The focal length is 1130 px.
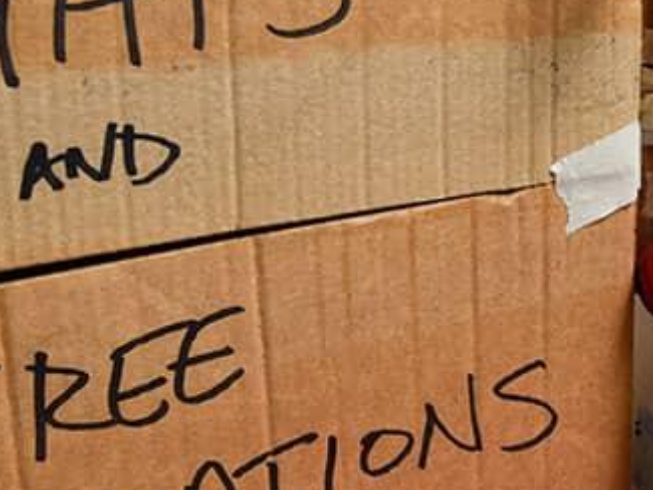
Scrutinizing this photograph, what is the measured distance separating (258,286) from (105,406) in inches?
3.8

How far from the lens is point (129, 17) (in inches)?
20.1

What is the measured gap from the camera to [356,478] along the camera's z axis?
0.62 metres

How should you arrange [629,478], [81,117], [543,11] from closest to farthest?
1. [81,117]
2. [543,11]
3. [629,478]

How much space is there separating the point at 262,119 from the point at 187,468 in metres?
0.18

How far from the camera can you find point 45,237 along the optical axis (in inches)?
20.3

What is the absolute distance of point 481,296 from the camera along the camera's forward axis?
633 millimetres

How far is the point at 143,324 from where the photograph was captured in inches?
21.5

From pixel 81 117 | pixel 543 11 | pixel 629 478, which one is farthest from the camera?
pixel 629 478

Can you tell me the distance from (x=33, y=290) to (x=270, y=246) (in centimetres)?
12

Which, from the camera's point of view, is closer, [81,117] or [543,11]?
[81,117]

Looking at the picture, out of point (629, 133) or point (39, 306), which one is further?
point (629, 133)

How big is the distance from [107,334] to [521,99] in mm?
256

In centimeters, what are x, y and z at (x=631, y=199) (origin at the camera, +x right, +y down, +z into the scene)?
(18, -3, 67)

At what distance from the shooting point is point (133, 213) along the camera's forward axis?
1.75 feet

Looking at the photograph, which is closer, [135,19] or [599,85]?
[135,19]

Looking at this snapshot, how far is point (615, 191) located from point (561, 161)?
0.05 m

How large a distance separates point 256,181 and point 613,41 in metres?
0.23

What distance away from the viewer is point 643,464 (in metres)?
0.73

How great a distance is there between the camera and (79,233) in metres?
0.52

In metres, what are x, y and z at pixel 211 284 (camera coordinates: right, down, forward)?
(-0.06, 0.02, 0.56)

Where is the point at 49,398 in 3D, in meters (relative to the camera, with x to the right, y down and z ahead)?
(-0.13, 0.07, 0.53)

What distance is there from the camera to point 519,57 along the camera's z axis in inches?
24.0
